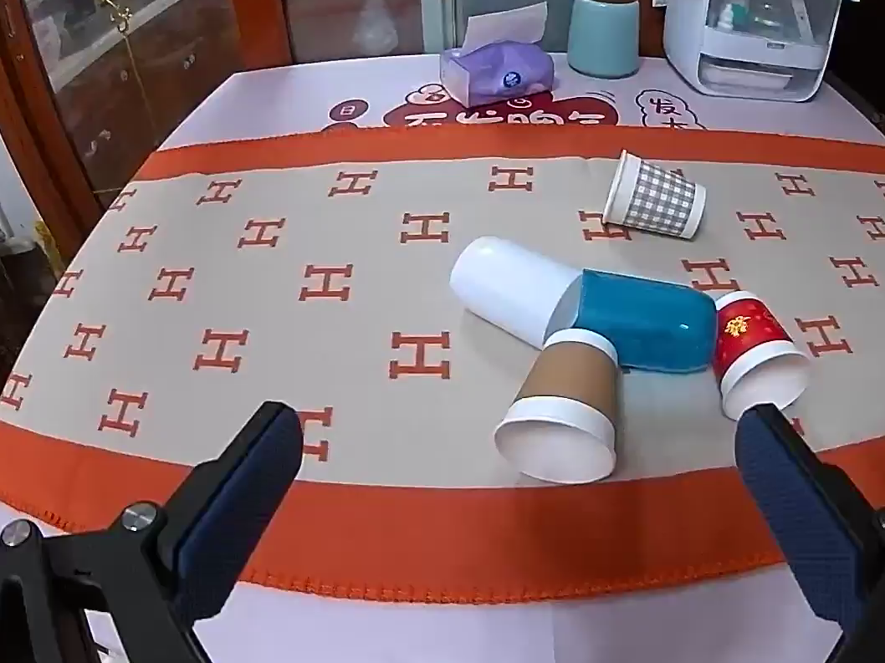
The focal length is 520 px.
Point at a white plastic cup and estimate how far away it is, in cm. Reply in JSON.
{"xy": [506, 286], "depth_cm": 37.1}
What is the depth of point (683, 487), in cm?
30.5
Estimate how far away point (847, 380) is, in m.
0.36
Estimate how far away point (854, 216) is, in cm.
51.8
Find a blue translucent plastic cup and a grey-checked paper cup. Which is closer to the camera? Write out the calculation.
Blue translucent plastic cup: pixel (650, 319), depth ~ 34.2 cm
Grey-checked paper cup: pixel (654, 198), depth ~ 44.7 cm
Comparison: 34.2 < 44.7
Answer: blue translucent plastic cup
